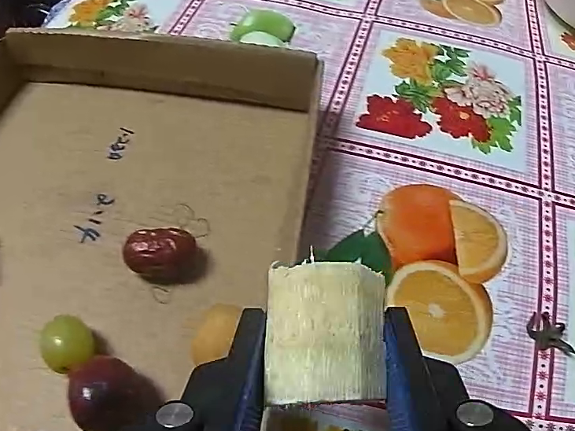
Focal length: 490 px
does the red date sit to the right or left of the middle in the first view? left
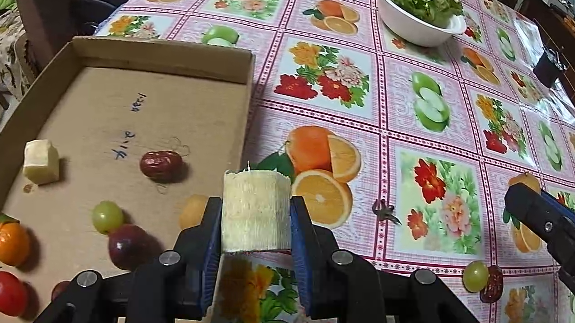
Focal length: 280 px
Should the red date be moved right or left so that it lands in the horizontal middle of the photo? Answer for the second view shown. right
